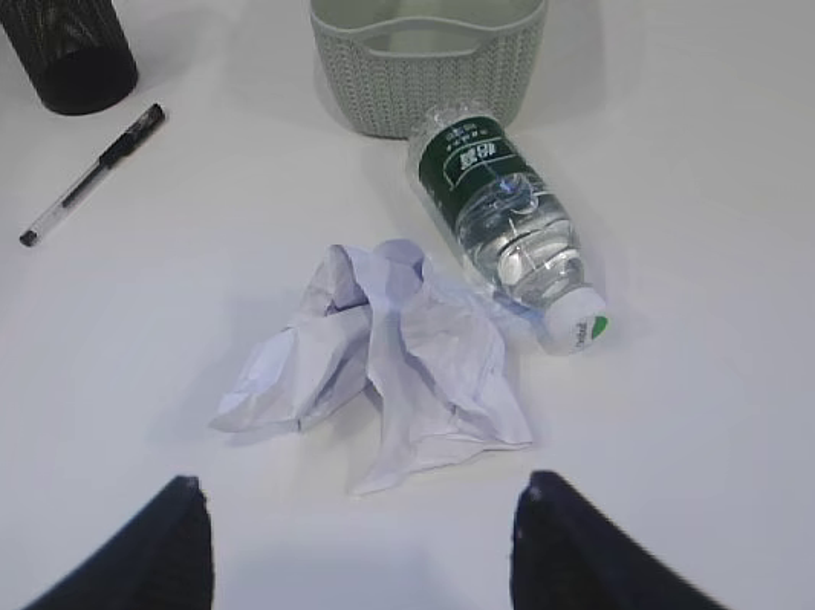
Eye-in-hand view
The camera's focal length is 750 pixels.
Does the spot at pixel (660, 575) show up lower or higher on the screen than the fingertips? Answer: lower
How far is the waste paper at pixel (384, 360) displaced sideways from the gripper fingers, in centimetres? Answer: right: 1.8
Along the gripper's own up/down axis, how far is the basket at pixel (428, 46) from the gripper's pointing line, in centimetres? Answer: up: 4.6
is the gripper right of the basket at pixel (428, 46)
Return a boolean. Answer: false
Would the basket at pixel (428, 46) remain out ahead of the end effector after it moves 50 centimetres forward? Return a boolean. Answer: false
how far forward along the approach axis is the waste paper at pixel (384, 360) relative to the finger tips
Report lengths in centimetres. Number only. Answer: 22.9
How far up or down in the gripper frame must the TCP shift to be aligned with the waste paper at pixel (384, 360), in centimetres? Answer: down: 8.8
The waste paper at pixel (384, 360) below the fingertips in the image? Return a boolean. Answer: false
